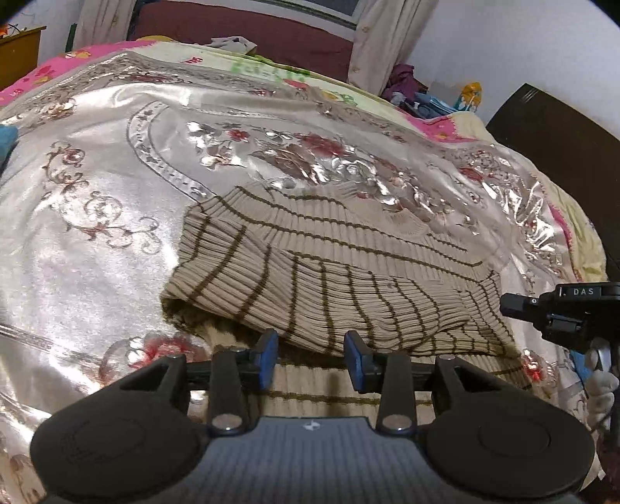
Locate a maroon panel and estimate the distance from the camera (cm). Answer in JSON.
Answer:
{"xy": [252, 35], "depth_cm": 143.4}

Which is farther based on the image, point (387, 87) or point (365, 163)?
point (387, 87)

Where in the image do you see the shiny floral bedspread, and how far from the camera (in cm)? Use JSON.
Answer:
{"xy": [97, 232], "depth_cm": 18.5}

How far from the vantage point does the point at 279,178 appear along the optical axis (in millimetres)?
344

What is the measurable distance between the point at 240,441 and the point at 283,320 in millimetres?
127

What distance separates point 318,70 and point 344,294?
6.468 ft

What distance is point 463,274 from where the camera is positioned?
1.127 feet

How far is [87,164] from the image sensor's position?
0.707 ft

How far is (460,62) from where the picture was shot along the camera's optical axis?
1.491 m

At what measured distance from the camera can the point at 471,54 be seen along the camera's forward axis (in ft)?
4.532

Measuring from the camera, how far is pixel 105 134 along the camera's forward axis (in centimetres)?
25.9

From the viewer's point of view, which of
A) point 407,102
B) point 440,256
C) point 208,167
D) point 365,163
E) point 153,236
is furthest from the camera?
point 407,102

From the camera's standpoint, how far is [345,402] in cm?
17.4

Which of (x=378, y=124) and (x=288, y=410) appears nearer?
(x=288, y=410)

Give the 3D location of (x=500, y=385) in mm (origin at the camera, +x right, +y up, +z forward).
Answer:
(58, -36, 70)

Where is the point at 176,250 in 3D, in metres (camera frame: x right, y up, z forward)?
(-0.108, 0.015, 0.214)

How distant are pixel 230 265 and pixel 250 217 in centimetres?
8.1

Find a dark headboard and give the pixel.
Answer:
(561,128)

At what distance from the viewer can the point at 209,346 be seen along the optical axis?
173 mm

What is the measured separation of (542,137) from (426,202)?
1.140 m
